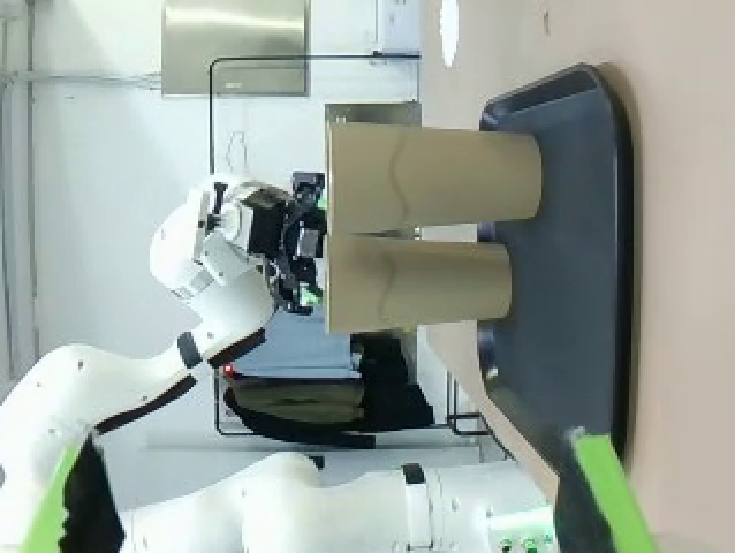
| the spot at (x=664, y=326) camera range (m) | 0.41 |
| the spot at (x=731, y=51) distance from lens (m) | 0.32 |
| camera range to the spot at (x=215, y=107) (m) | 4.18 |
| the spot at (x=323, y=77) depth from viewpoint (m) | 4.21 |
